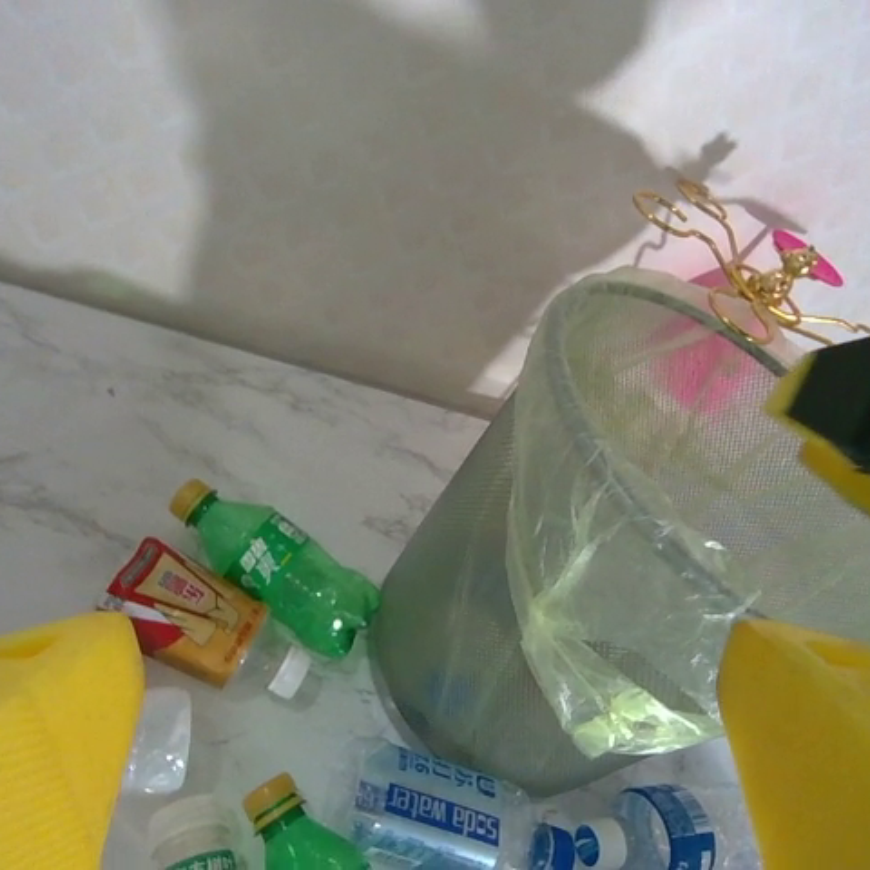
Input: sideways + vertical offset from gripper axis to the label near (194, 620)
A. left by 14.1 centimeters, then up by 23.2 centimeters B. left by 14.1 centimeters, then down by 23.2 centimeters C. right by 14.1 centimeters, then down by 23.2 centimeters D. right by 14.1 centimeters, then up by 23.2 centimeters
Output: B. left by 14.1 centimeters, then down by 23.2 centimeters
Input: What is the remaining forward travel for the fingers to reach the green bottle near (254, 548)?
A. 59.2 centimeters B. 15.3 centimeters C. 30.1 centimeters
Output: C. 30.1 centimeters
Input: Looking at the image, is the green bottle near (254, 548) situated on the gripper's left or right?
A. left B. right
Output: A. left
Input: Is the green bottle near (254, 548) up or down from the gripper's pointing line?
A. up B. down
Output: B. down
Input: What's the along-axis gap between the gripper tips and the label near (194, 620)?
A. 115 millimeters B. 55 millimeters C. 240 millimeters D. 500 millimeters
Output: C. 240 millimeters
